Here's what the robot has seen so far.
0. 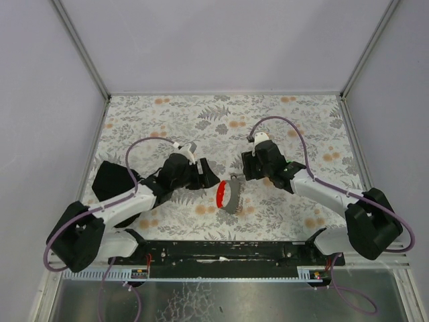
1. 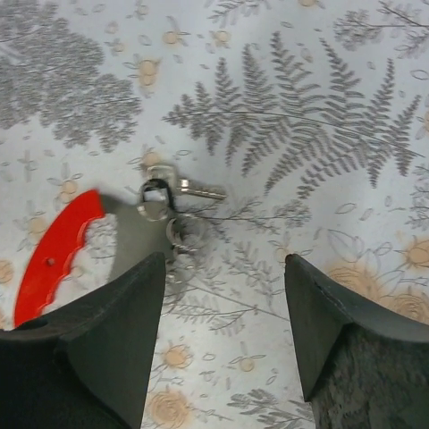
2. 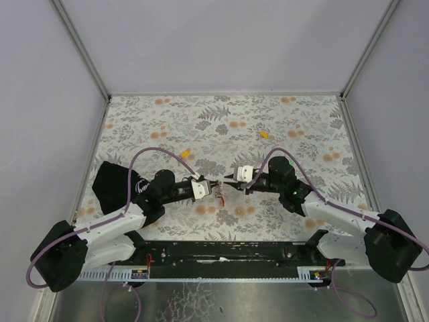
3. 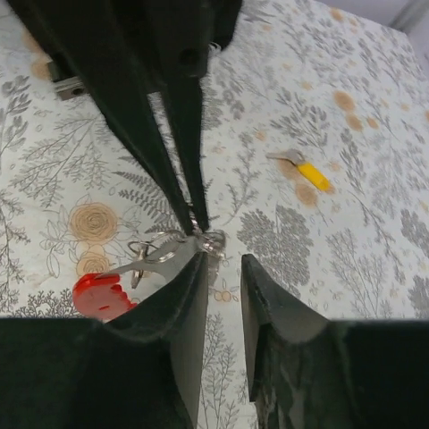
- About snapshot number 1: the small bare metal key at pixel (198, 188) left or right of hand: left
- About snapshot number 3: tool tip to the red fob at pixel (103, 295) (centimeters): 9.2
